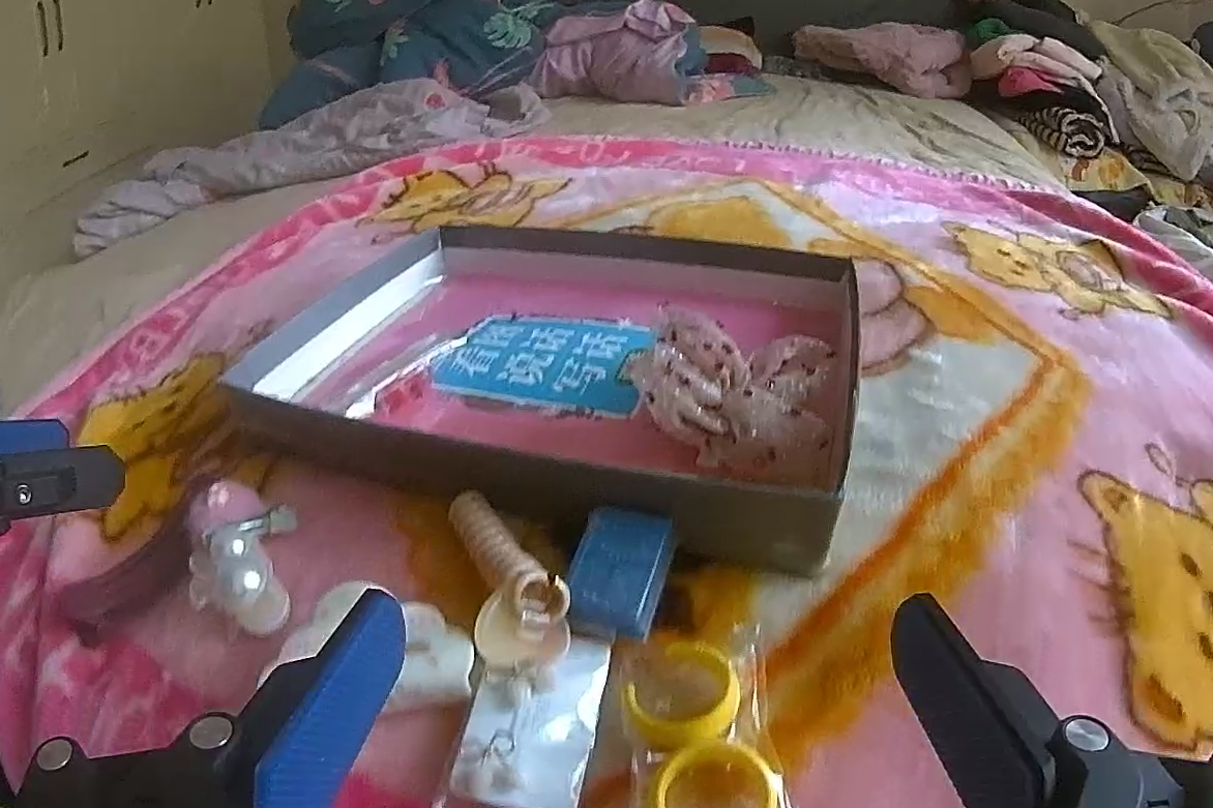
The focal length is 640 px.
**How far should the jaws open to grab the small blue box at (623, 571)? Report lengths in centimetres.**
3.3 cm wide.

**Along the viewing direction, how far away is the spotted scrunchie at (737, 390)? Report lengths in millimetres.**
It's about 271 mm away.

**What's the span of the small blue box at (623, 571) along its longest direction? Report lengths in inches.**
Around 1.8 in long.

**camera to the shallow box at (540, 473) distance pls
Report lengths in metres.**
It's 0.230 m away.

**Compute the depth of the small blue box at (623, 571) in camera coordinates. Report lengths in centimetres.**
It's 21.0 cm away.

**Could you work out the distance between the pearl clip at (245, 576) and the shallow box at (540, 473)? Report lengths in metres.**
About 0.122 m apart.

